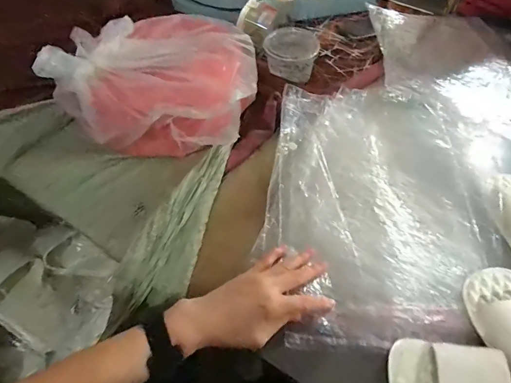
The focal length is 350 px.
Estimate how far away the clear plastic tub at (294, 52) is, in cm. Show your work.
Edge pixels: (262, 46), (320, 46)
Physical span: about 12.3 cm
Apparent span = 320 - 262 = 58 px
Distance = focal length * physical span / apparent span = 350 * 12.3 / 58 = 74.2 cm
